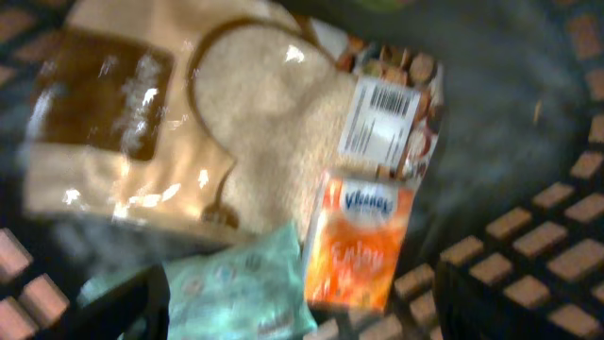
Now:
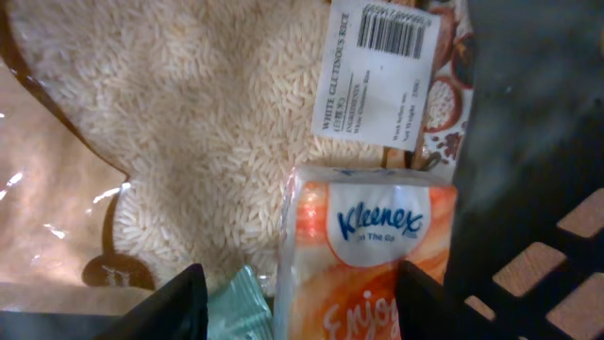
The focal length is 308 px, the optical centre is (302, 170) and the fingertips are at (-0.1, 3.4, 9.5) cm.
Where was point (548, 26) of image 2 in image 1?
[497, 103]
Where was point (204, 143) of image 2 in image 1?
[277, 149]
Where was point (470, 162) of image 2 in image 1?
[437, 182]
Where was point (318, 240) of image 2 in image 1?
[334, 206]
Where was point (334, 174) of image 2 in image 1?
[346, 174]
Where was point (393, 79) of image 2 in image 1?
[388, 126]
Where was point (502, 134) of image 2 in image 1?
[460, 166]
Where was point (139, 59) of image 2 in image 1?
[248, 99]
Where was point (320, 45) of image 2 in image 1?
[349, 103]
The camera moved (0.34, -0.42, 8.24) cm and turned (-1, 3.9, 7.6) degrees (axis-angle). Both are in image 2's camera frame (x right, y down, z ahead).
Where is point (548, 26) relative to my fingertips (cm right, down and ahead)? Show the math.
Match in image 1: (497, 103)
Lens distortion: small
Without the rotation = (497, 103) rotated by (1, -3.9, -7.6) degrees = (459, 77)
Disparity in x = 459 - 548 = -89 px
Pixels from centre = 459 - 302 = 157 px
Depth = (focal length * move right - pixels from centre * move ahead) / disparity = (308 * 0.34 - 157 * 8.24) / (-89) = (104.72 - 1293.68) / (-89) = -1188.96 / (-89) = 13.4 cm
Right of the camera ~ 10.9 cm
Down from the camera ~ -6.3 cm
From the fingertips = (right, down, depth) - fingertips = (10.9, -6.3, 13.4) - (-0.1, 3.4, 9.5) = (11.0, -9.7, 3.9) cm
Between the fingers? no
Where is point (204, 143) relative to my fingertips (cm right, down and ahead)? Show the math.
Match in image 1: (277, 149)
Lens distortion: small
Without the rotation = (277, 149) rotated by (1, -3.9, -7.6) degrees = (253, 148)
Disparity in x = 253 - 204 = 49 px
Pixels from centre = 253 - 302 = -49 px
Depth = (focal length * move right - pixels from centre * move ahead) / disparity = (308 * 0.34 - (-49) * 8.24) / 49 = (104.72 - (-403.76)) / 49 = 508.48 / 49 = 10.4 cm
Right of the camera = (x - centre x) * depth / focal length = (204 - 302) * 10.4 / 308 = -3.3 cm
Down from the camera = (y - centre y) * depth / focal length = (143 - 170) * 10.4 / 308 = -0.9 cm
From the fingertips = (right, down, depth) - fingertips = (-3.3, -0.9, 10.4) - (-0.1, 3.4, 9.5) = (-3.2, -4.3, 0.9) cm
Between the fingers? no
